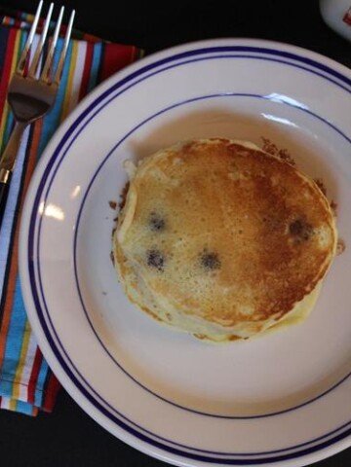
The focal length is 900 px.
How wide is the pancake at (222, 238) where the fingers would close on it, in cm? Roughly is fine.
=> Best guess: 12 centimetres.
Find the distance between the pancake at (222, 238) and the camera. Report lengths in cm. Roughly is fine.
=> Roughly 49 centimetres from the viewpoint.
